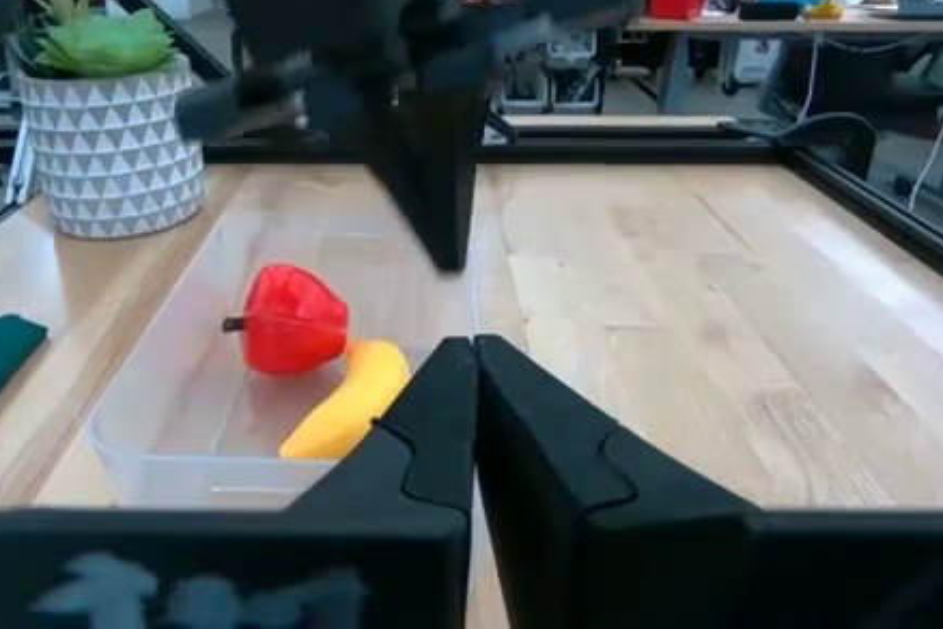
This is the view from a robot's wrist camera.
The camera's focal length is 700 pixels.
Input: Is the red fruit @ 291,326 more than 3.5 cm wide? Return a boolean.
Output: true
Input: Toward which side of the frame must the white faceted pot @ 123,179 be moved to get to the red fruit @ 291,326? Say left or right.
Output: right
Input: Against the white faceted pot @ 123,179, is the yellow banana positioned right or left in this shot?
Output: right
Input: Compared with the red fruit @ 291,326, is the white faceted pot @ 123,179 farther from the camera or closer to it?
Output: farther
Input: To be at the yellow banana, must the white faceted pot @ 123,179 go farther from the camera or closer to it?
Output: closer
